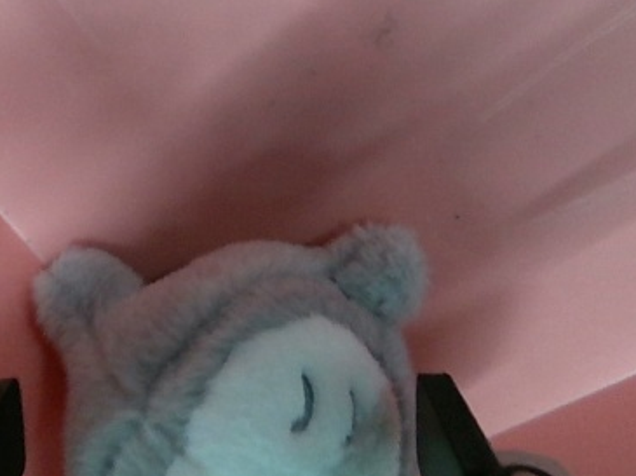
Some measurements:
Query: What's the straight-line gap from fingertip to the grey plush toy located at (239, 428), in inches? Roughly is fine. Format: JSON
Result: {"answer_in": 1}
